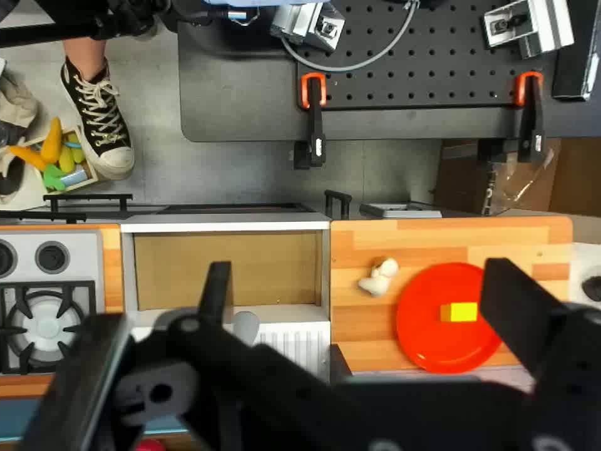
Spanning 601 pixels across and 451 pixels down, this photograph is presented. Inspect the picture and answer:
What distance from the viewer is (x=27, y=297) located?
681 millimetres

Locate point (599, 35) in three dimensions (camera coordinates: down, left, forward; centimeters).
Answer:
(-22.4, -35.1, 55.8)

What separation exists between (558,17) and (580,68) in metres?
0.069

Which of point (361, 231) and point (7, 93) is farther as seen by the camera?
point (7, 93)

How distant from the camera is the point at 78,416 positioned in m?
0.081

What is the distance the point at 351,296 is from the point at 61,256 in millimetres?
455

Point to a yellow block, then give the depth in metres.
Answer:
(458, 312), 0.710 metres

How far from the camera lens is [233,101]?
55.7cm

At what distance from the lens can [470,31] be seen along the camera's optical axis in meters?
0.570

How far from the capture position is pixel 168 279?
2.678ft

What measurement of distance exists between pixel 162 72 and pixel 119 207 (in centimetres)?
40.6

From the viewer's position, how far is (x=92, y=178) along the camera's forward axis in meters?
1.137

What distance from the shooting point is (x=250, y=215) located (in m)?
0.803

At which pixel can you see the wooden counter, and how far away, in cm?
(357,337), 74.5 cm

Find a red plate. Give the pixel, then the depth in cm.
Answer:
(425, 350), 74.7 cm

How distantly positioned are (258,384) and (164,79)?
1.289 metres

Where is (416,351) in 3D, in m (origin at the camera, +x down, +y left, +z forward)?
(0.201, -0.184, 0.738)

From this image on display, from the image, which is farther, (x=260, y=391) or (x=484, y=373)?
(x=484, y=373)

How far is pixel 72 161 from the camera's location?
1.116m

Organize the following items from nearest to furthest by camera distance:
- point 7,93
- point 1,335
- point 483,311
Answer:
1. point 483,311
2. point 1,335
3. point 7,93
